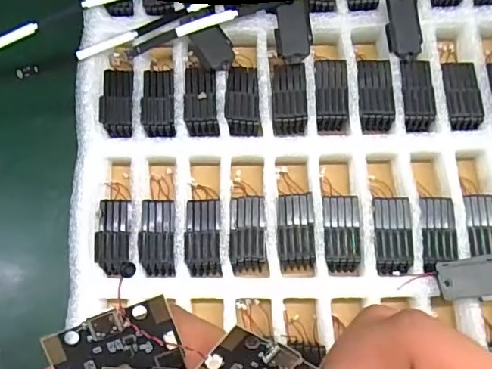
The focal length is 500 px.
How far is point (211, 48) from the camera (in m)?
0.291
